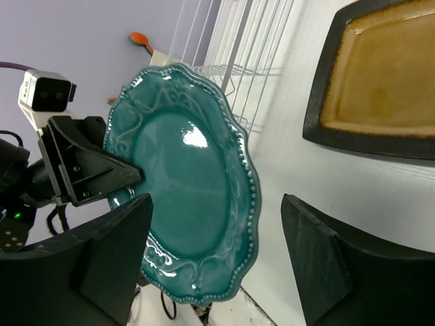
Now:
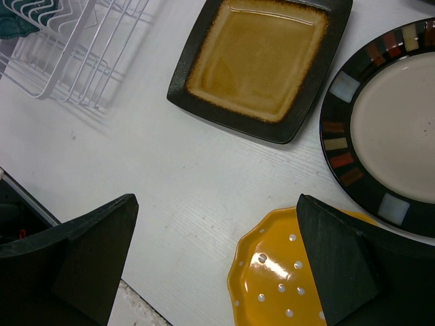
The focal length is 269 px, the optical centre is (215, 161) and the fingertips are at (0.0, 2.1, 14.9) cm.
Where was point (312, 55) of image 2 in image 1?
out of view
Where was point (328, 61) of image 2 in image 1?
out of view
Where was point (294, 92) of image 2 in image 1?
out of view
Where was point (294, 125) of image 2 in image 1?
out of view
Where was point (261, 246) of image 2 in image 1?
out of view
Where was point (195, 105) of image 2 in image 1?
[333, 138]
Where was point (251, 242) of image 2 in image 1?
out of view
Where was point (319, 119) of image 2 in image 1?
out of view
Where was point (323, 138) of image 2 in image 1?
out of view
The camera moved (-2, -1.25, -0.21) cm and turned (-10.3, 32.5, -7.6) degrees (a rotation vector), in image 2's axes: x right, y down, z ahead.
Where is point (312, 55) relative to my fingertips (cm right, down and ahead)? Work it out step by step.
In image 1: out of view, so can't triangulate
Estimated depth ≈ 32.5 cm
Right of the camera ≈ 11.9 cm
Down from the camera ≈ -13.0 cm
Offset = (right, down, depth) - fingertips = (11.9, -13.0, 32.5) - (0.0, 2.1, 14.9) = (11.9, -15.1, 17.6) cm
Between the fingers? no
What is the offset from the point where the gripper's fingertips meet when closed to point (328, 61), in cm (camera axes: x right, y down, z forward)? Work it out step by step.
In image 1: out of view, so can't triangulate
Estimated depth ≈ 30.6 cm
Right of the camera ≈ 13.1 cm
Down from the camera ≈ -11.6 cm
Offset = (right, down, depth) - fingertips = (13.1, -11.6, 30.6) - (0.0, 2.1, 14.9) = (13.1, -13.7, 15.7) cm
Between the fingers? no
